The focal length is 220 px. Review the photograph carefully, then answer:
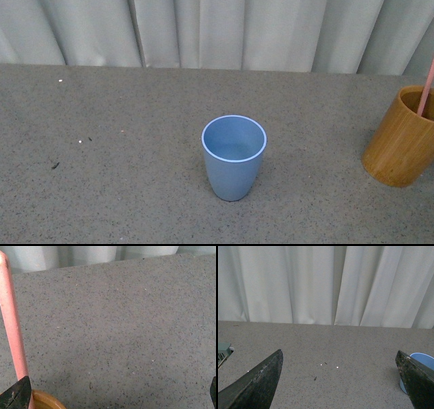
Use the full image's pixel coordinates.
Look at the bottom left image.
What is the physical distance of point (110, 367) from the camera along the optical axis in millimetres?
295

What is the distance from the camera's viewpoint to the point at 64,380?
279 mm

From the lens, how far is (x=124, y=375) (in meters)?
0.29

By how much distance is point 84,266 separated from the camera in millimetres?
386

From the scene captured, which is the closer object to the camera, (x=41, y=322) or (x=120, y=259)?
(x=41, y=322)

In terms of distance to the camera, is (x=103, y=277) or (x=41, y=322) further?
(x=103, y=277)

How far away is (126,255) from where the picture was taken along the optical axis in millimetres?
471

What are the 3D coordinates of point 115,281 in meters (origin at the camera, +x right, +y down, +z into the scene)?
(0.012, -0.079, 0.376)

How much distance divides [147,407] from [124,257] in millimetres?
322

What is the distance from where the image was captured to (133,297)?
0.36 metres

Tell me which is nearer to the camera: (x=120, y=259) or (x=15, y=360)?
(x=15, y=360)

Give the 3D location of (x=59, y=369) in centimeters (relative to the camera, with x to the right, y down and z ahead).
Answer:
(-6.4, 5.6, 28.5)

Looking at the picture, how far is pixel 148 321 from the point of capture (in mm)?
342

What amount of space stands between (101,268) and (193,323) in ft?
0.59

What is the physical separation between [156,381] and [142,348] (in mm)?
50

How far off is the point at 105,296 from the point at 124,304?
3.3 centimetres

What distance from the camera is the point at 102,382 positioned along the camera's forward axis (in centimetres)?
28.4
